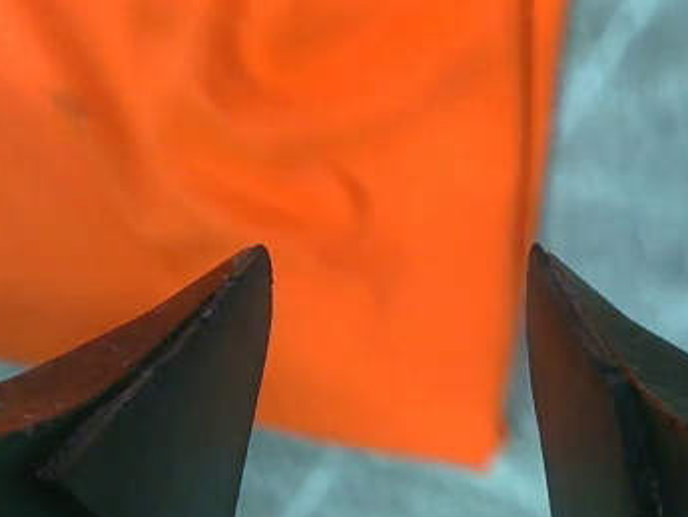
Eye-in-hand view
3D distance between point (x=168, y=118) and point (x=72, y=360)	15.4 centimeters.
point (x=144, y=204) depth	25.9 centimeters.
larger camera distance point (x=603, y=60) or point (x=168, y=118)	Point (x=168, y=118).
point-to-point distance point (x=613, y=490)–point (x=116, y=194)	21.3 centimeters.
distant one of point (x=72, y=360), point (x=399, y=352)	Point (x=399, y=352).
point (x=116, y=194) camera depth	26.1 centimeters.
